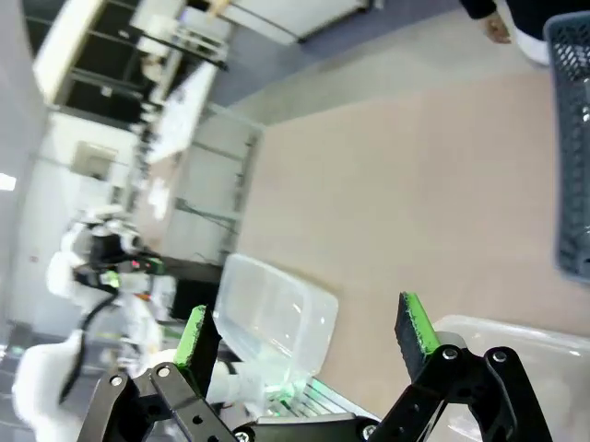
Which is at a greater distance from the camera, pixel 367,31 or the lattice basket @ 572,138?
Pixel 367,31.
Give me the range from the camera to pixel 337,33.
84.7 inches.
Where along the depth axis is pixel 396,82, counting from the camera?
64.0 inches.
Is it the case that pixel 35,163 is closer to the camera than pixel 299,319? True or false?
False.
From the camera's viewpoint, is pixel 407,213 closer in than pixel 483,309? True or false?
False.
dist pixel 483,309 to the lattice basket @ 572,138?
10.1 inches.
